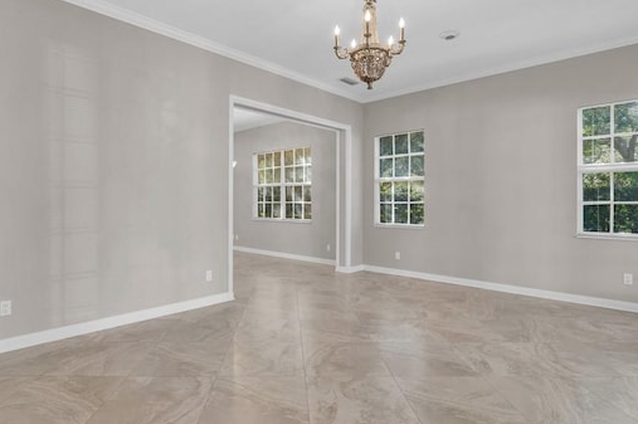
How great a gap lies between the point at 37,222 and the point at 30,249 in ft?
0.77

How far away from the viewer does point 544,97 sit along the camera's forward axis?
5.20 metres

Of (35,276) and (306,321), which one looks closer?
(35,276)

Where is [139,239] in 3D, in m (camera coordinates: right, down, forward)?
(-1.84, 0.28, 3.80)

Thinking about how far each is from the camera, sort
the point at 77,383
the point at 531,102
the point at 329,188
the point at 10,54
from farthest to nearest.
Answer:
the point at 329,188, the point at 531,102, the point at 10,54, the point at 77,383

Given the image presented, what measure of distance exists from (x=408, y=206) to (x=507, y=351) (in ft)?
11.5

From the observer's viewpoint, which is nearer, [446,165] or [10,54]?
[10,54]

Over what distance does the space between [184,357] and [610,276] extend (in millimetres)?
4816

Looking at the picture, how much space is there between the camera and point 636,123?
4.69 metres

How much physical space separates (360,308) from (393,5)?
125 inches

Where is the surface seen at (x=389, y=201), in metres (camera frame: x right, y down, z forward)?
(1.21, -0.18, 6.85)

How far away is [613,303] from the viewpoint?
4766 mm

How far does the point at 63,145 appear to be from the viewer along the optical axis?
3.25 m

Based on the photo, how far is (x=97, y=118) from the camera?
3466 millimetres

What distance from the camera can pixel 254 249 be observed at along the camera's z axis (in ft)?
29.7

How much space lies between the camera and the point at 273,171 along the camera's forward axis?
8.78m

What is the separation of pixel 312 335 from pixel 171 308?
1635mm

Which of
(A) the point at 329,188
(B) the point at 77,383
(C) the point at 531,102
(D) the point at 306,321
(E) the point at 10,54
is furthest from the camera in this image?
(A) the point at 329,188

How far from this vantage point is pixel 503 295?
17.6 ft

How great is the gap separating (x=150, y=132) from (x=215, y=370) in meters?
2.49

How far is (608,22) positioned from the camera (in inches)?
166

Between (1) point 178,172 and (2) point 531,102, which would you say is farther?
(2) point 531,102

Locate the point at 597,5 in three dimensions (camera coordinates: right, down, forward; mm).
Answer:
(2625, -1964, 3842)
